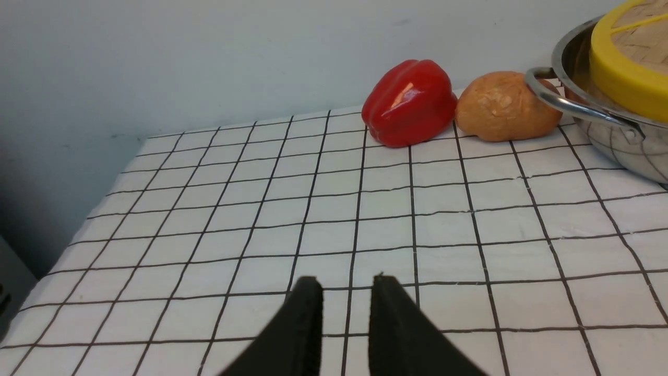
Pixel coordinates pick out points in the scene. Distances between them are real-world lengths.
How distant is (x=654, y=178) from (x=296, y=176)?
0.963ft

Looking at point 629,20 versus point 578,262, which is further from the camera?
point 629,20

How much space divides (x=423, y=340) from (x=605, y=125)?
32.5cm

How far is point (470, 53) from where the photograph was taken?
1.703ft

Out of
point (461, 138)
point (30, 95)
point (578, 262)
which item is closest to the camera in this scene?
point (578, 262)

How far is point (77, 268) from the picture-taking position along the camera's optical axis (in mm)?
399

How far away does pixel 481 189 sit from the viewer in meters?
0.390

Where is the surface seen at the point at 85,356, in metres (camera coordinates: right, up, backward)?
(-0.170, -0.110, -0.322)

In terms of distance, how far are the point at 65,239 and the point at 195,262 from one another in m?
0.470

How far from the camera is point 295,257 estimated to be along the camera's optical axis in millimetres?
364

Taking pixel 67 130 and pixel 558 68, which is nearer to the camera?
pixel 558 68

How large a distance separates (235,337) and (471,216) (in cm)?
19.6

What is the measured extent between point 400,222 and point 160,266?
196 millimetres

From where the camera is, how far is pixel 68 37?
1.786 feet

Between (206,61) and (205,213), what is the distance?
8.26 inches

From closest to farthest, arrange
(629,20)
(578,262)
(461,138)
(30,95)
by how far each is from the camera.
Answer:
(578,262), (629,20), (461,138), (30,95)

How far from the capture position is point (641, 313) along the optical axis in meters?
0.277

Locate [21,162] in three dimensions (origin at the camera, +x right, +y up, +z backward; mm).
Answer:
(-434, 43, -651)

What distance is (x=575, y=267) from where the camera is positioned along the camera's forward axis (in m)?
0.312

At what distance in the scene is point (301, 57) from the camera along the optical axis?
0.536m

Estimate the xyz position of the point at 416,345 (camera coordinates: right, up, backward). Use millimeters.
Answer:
(14, -27, -83)

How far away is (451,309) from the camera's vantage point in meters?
0.300

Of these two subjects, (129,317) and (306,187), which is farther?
(306,187)
